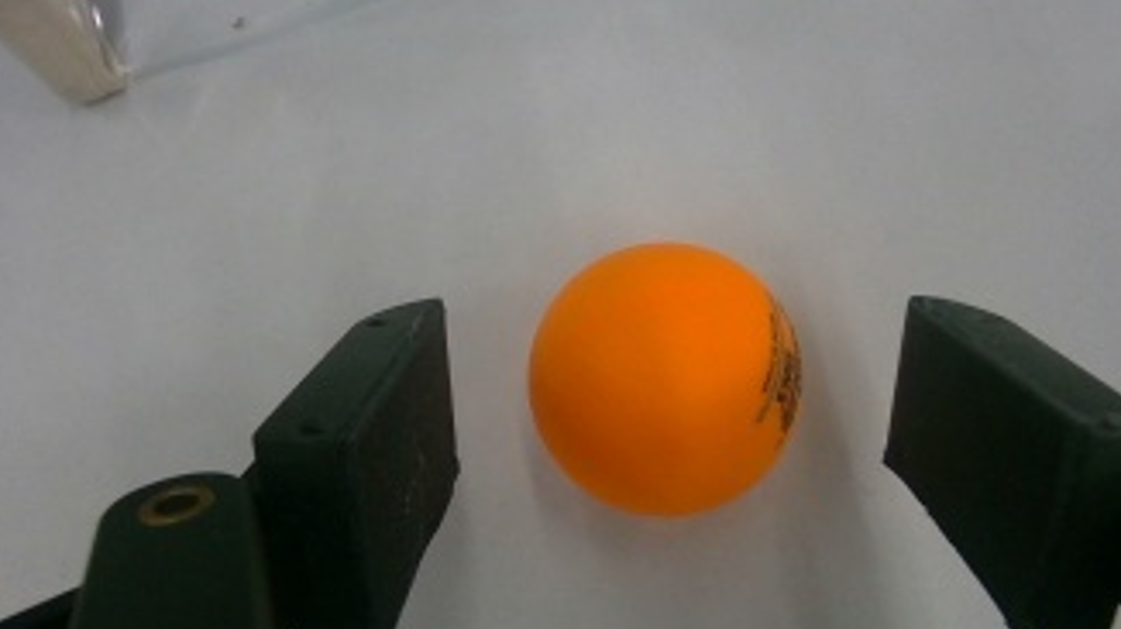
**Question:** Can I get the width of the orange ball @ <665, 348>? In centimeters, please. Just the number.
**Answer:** 3.8

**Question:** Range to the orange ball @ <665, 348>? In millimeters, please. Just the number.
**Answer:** 98

